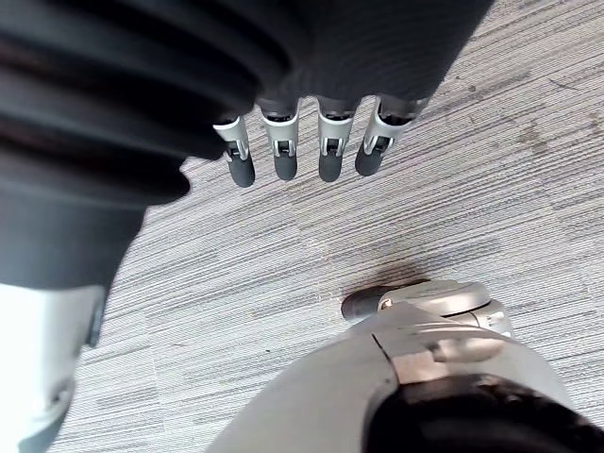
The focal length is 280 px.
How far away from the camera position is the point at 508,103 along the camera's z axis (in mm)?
509

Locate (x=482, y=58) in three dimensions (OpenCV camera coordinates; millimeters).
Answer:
(349, -330, 523)

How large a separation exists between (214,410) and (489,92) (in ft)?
2.894

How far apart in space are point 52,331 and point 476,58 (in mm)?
703

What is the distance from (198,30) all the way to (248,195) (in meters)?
0.623

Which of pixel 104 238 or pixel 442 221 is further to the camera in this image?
pixel 442 221

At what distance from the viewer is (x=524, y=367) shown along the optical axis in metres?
0.120

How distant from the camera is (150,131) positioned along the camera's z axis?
0.173ft

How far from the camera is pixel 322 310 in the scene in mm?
606

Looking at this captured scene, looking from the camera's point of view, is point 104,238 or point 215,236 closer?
point 104,238

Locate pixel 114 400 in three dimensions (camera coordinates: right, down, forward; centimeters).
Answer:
(-47.7, 43.4, 75.6)

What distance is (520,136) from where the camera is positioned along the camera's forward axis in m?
0.505

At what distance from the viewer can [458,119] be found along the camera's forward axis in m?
0.532

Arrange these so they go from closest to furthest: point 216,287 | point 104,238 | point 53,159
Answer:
point 53,159 < point 104,238 < point 216,287

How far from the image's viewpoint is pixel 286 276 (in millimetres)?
630

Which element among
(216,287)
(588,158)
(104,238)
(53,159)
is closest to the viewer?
(53,159)

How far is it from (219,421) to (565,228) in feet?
2.653

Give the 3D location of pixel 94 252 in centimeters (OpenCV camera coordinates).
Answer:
(-5.7, 0.4, 8.1)

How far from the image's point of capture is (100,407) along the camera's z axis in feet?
2.525

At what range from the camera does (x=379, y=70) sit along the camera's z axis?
2.70 inches

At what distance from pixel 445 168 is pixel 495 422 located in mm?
543

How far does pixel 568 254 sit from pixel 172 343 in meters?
0.843
